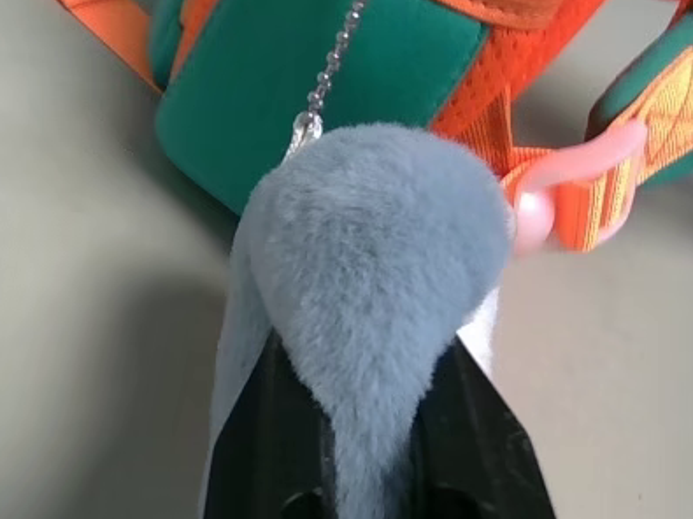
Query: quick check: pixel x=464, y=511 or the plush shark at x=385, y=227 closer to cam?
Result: Pixel x=464, y=511.
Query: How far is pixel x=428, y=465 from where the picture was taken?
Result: 8 cm.
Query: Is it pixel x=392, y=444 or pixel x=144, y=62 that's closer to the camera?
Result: Pixel x=392, y=444.
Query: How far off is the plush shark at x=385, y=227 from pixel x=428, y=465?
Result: 4 cm.
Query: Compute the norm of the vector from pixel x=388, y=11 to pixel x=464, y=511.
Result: 12 cm.
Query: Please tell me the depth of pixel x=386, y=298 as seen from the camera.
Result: 10 cm.
